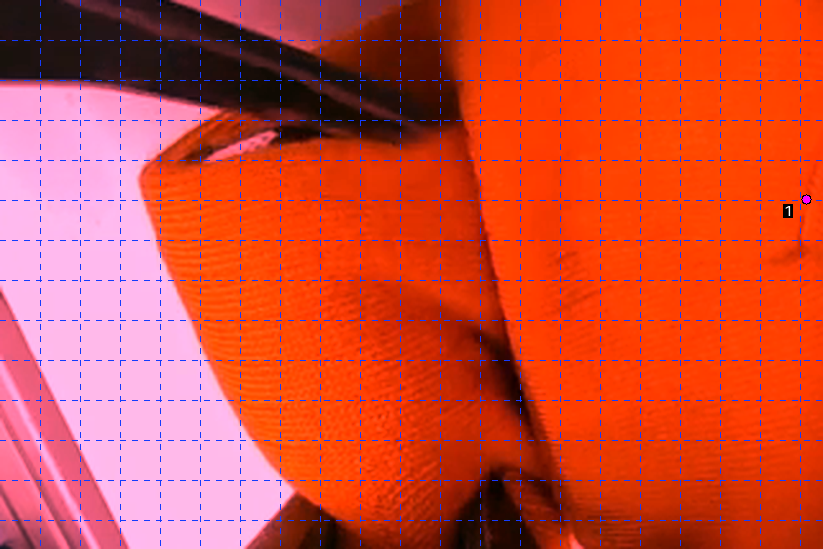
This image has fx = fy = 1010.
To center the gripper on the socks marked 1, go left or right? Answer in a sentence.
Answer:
Horizontally, the socks marked 1 is offset from the gripper to the right.
